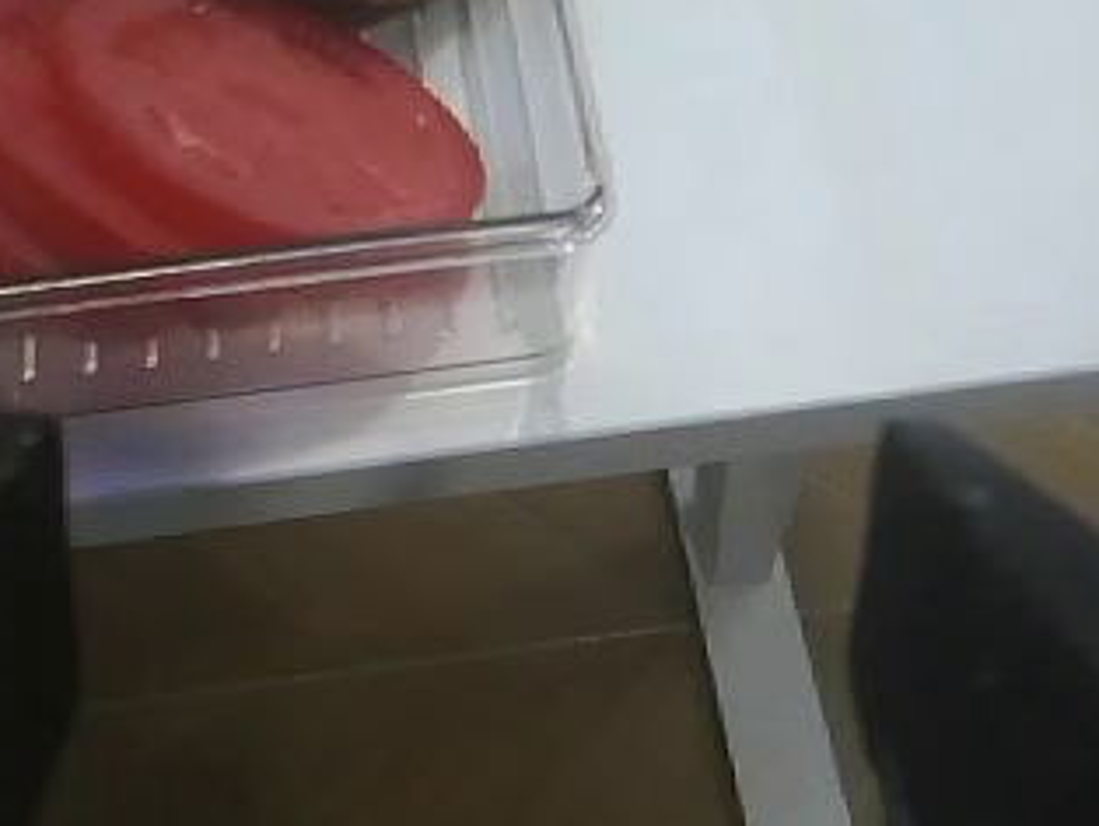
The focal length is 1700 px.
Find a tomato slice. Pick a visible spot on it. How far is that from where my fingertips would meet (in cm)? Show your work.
Where the fingertips would meet: pixel (465, 542), depth ≈ 12.2 cm
Tomato slice: pixel (257, 120), depth ≈ 29.8 cm
Ahead = object depth - fingertip depth = 29.8 - 12.2 = 17.6 cm
Right of the fingertips ≈ -3.7 cm
Down from the fingertips ≈ -3.8 cm
Distance = √(ahead² + right² + down²) = √(17.6² + (-3.7)² + (-3.8)²) = 18.4 cm
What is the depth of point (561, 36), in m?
0.313
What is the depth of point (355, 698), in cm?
105.0
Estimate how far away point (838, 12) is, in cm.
35.2
